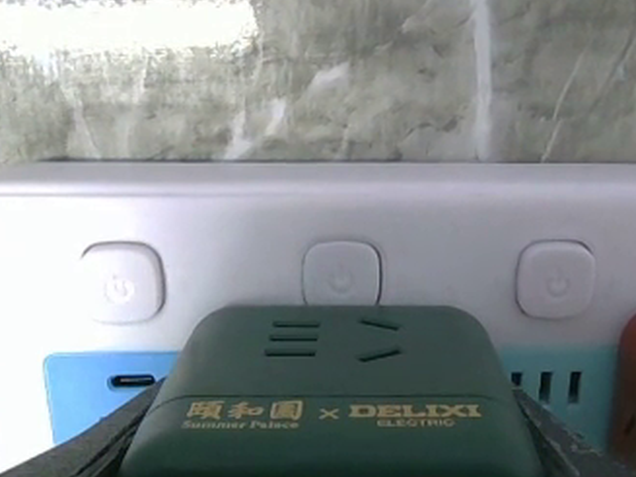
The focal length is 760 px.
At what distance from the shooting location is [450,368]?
0.12 m

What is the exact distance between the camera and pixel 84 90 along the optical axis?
0.17 meters

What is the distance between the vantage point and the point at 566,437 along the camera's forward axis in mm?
109

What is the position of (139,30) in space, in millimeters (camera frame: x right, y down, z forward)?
(-37, -43, 166)

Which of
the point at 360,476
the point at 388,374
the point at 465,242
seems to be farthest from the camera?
the point at 465,242

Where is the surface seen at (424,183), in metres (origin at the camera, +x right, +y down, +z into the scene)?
(0.021, -0.010, 0.145)

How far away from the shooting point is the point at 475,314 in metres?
0.15

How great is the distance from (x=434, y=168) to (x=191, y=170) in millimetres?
50

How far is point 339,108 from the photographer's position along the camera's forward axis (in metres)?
0.17

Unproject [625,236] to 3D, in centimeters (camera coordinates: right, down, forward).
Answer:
(6.0, 0.0, 14.4)

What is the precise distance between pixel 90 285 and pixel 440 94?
0.08 meters

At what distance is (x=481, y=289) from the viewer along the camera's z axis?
0.483 feet

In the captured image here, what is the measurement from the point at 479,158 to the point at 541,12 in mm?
33

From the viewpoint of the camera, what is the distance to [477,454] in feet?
0.31

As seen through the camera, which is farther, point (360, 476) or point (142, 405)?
point (142, 405)

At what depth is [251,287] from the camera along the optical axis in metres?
0.15

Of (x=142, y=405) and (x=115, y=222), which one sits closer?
(x=142, y=405)

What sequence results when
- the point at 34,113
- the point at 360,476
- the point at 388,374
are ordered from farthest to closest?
the point at 34,113, the point at 388,374, the point at 360,476

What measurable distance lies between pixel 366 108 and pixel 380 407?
0.267ft

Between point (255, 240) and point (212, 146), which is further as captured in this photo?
point (212, 146)

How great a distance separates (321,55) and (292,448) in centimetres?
9.6

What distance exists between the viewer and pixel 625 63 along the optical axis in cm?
16.6

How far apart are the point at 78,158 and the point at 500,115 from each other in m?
0.09
